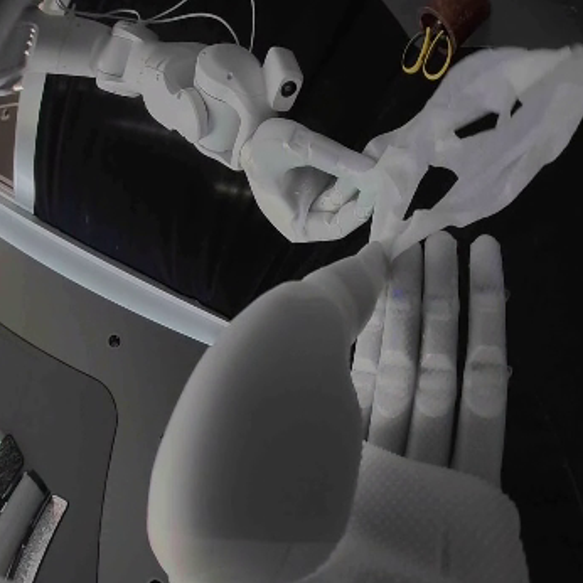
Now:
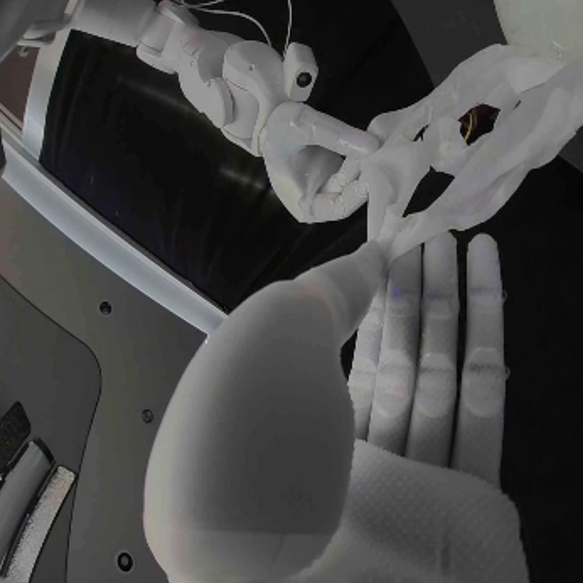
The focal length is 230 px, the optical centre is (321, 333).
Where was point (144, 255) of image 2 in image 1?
[147, 283]
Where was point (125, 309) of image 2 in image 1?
[135, 339]
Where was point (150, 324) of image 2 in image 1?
[161, 350]
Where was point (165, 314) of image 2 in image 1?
[176, 337]
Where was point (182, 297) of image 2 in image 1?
[191, 318]
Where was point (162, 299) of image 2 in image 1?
[171, 323]
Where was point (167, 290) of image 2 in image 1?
[175, 314]
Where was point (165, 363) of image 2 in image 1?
[181, 386]
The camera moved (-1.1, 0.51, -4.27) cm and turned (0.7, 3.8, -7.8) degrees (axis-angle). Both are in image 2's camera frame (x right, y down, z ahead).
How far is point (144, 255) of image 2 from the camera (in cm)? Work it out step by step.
Same point in image 1: (147, 283)
Lens distortion: too large to triangulate
Estimated depth ≈ 121.5 cm
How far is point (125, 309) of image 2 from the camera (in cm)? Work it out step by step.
Same point in image 1: (135, 339)
Lens distortion: too large to triangulate
Estimated depth ≈ 102.9 cm
